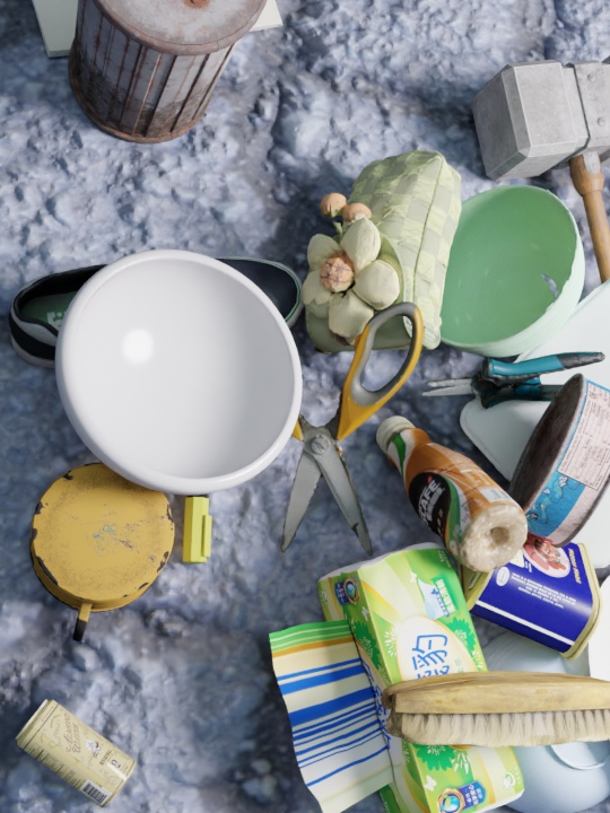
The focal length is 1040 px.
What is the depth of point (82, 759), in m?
0.715
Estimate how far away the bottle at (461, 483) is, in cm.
79.5
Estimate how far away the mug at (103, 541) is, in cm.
74.2
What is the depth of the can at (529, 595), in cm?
81.4
